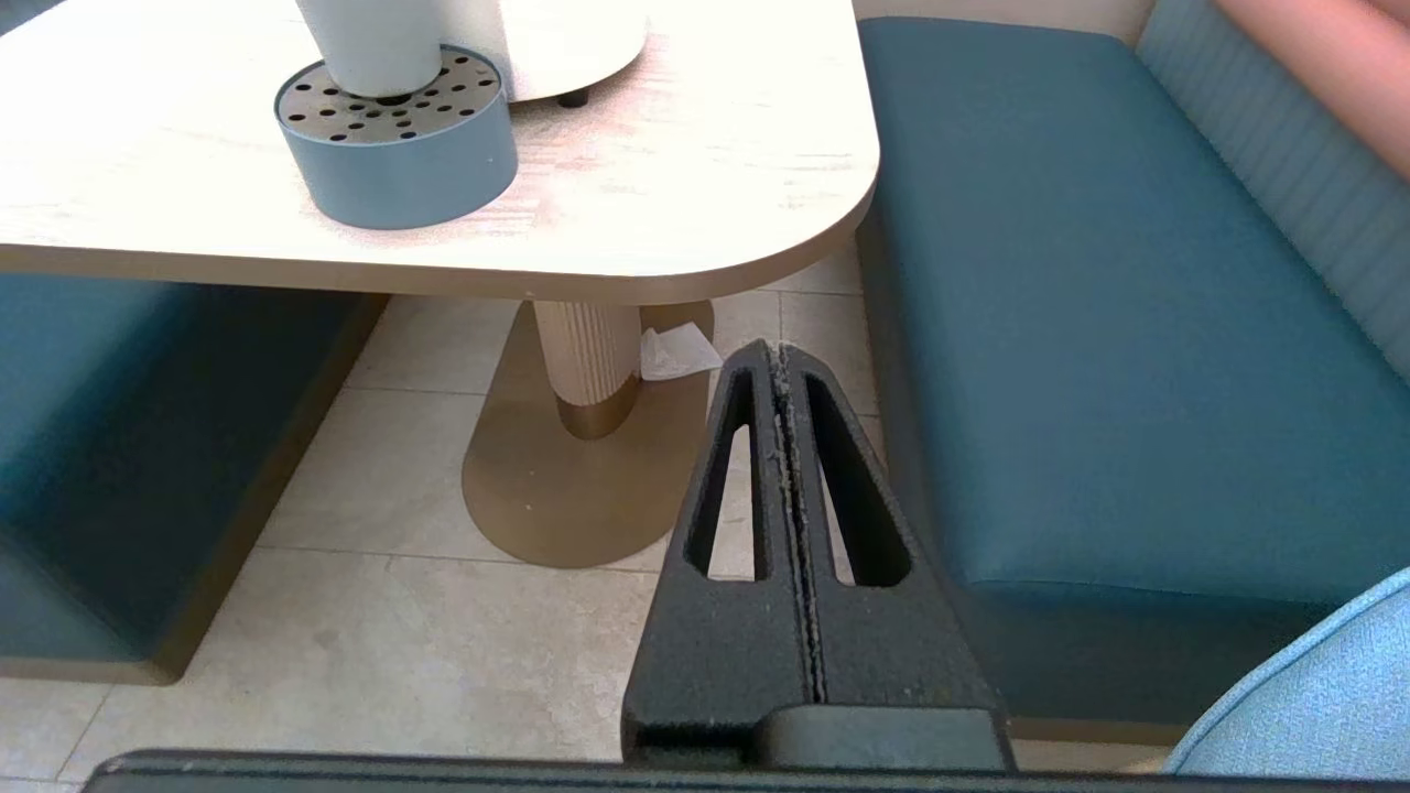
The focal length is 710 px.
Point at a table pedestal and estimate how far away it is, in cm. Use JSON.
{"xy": [585, 442], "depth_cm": 121.3}
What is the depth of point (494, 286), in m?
0.363
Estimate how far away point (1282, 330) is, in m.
0.773
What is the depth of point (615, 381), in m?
1.152
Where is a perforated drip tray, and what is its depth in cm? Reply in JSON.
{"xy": [331, 113], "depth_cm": 37.3}
